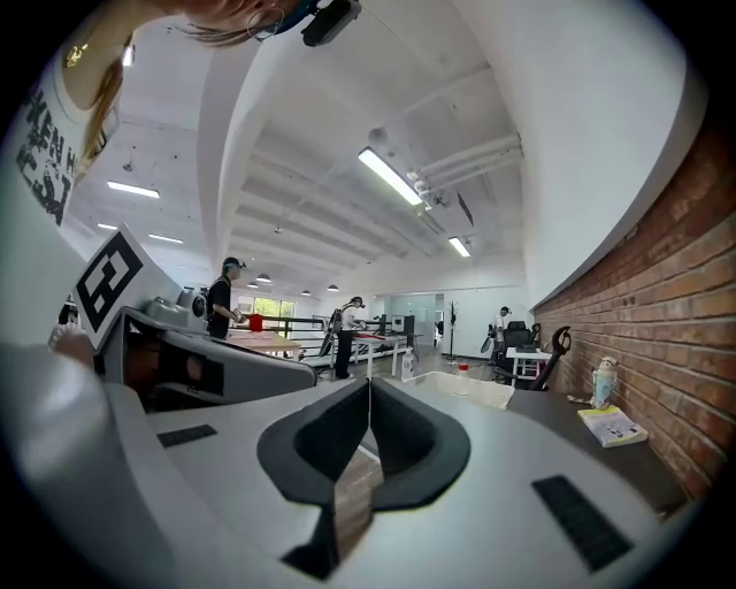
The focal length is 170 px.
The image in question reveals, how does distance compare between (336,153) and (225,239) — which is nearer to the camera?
(336,153)

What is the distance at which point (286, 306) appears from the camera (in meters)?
5.764

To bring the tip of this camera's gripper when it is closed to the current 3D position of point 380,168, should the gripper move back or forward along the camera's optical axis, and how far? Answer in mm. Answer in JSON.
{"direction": "forward", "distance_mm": 1724}

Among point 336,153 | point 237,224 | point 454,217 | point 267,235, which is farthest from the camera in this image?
point 267,235

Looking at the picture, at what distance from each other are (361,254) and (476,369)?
508.6 centimetres

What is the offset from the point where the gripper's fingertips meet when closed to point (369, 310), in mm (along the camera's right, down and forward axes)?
(-28, 534, 6028)

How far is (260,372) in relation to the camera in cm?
8.5

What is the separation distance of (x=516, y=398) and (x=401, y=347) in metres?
5.334

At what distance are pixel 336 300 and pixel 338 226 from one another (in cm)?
267.6

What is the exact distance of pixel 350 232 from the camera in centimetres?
476.2

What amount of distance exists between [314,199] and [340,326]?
286.9cm

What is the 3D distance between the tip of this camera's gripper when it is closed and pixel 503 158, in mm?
2345

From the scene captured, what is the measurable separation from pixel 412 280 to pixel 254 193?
5352 millimetres

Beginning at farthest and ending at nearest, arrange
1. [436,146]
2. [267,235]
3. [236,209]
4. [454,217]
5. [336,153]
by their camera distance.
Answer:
[267,235] > [236,209] > [454,217] > [336,153] > [436,146]

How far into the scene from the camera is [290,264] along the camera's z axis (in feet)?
19.978

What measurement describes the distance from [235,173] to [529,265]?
5631mm

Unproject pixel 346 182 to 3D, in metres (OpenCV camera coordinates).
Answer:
(-0.437, -2.028, 2.815)

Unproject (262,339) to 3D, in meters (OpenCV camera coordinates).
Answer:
(-1.377, 0.592, 1.960)

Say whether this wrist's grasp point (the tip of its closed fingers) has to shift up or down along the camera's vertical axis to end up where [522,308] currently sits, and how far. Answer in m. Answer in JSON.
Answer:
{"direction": "down", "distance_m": 0.360}

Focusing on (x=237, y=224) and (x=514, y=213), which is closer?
(x=514, y=213)

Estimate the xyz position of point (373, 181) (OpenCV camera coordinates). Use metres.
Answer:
(0.044, -2.012, 2.773)

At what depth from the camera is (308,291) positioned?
6.105 m

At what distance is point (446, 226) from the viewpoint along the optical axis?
287.6 centimetres

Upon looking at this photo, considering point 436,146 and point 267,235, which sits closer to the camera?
point 436,146

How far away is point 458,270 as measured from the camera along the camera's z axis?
523.2 cm

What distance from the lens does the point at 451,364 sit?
4.201 m

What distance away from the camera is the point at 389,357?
503.1 centimetres
